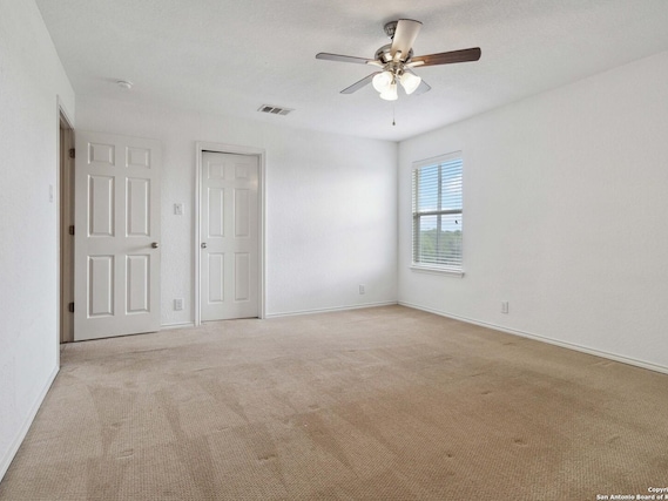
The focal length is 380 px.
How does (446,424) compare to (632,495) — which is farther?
(446,424)

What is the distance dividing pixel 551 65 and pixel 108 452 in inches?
163

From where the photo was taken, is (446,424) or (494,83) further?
(494,83)

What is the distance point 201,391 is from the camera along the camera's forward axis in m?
2.62

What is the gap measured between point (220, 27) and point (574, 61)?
2821mm

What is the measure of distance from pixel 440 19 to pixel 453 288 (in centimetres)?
327

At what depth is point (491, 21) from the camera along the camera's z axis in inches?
103

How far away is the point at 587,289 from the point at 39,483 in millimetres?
4173

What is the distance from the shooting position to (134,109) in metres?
4.07

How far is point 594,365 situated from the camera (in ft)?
10.7

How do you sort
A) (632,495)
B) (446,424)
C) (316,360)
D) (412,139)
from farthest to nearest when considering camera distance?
1. (412,139)
2. (316,360)
3. (446,424)
4. (632,495)

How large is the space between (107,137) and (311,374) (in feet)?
10.4

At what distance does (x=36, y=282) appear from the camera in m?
2.31

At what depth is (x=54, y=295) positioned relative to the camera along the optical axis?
282 centimetres

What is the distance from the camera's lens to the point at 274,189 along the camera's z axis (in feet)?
16.2

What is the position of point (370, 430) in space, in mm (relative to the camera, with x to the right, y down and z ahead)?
(197, 988, 2115)

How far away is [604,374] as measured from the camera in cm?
304

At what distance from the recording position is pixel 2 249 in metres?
1.72

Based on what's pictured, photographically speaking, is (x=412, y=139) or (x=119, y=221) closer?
(x=119, y=221)

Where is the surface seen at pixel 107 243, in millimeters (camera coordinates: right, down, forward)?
(-2345, -72, 3887)

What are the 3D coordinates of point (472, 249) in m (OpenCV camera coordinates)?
(1.69, -0.01, 4.76)

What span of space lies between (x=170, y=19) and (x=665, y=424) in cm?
392

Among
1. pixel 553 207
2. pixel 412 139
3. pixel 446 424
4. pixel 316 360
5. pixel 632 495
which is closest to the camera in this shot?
pixel 632 495
